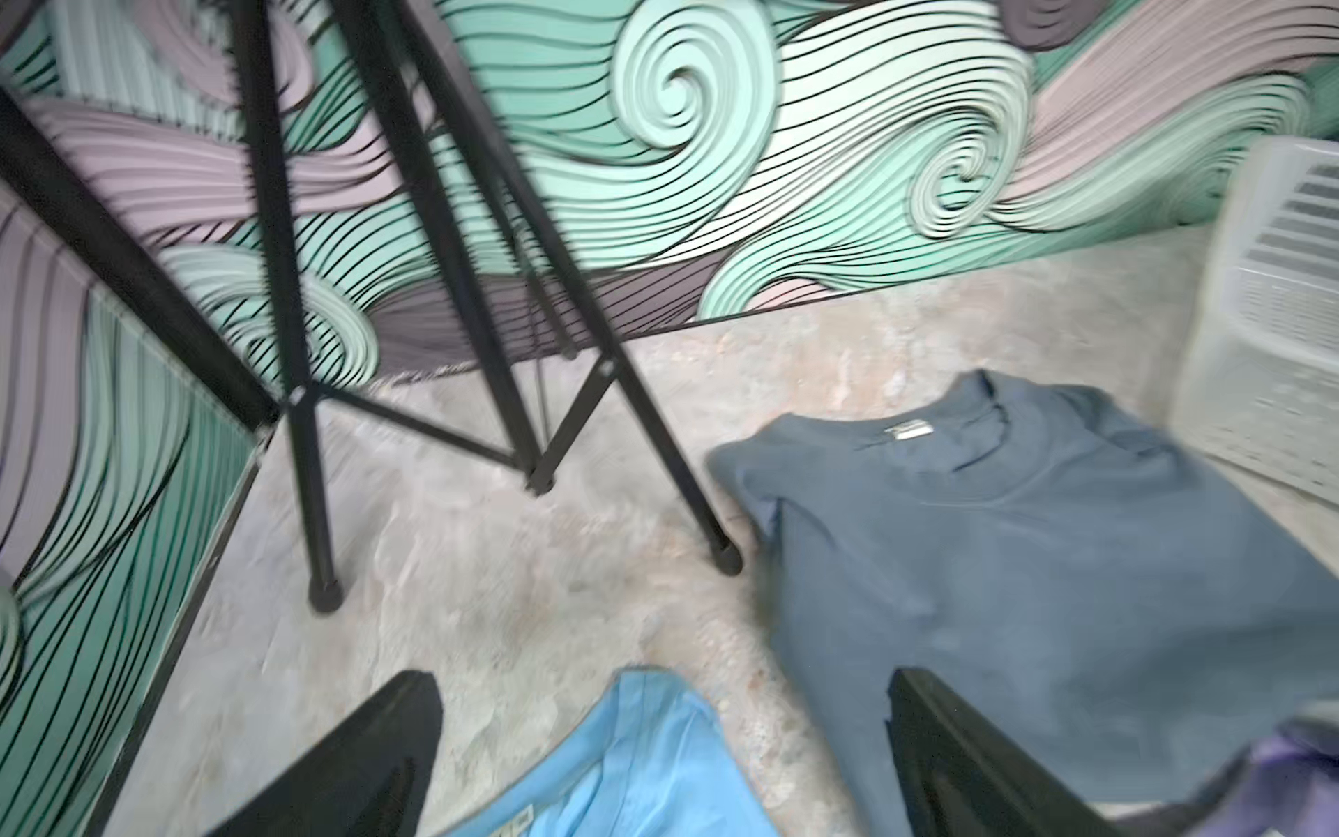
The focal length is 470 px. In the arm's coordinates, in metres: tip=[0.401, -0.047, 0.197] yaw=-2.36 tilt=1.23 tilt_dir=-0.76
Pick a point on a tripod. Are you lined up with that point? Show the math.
Tripod: pixel (319, 508)
Spot straight below the gripper: (695, 795)
Error right in the picture ≈ -0.194 m
Error up in the picture ≈ 0.112 m
Picture right, in the arm's axes = (cos(yaw), sin(yaw)) = (cos(-2.36), sin(-2.36)) = (-0.710, -0.704)
Picture up, in the arm's axes = (-sin(yaw), cos(yaw)) = (0.704, -0.710)
Move = error right · picture right + error up · picture up = -0.194 · (-0.710, -0.704) + 0.112 · (0.704, -0.710) = (0.217, 0.057) m
New position = tip + move = (0.401, -0.047) + (0.217, 0.057) = (0.618, 0.010) m
Length of the move = √(0.217² + 0.057²) = 0.224 m
Lined up (within 0.02 m)? 0.224 ≥ 0.02, so no
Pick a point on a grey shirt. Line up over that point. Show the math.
Grey shirt: pixel (1013, 566)
Spot straight below the gripper: (695, 795)
Error right in the picture ≈ 0.196 m
Error up in the picture ≈ 0.104 m
Picture right, in the arm's axes = (cos(yaw), sin(yaw)) = (cos(-2.36), sin(-2.36)) = (-0.710, -0.704)
Picture up, in the arm's axes = (-sin(yaw), cos(yaw)) = (0.704, -0.710)
Move = error right · picture right + error up · picture up = 0.196 · (-0.710, -0.704) + 0.104 · (0.704, -0.710) = (-0.066, -0.212) m
New position = tip + move = (0.401, -0.047) + (-0.066, -0.212) = (0.335, -0.259) m
Length of the move = √((-0.066)² + (-0.212)²) = 0.222 m
Lined up to begin with (within 0.02 m)? 0.222 ≥ 0.02, so no
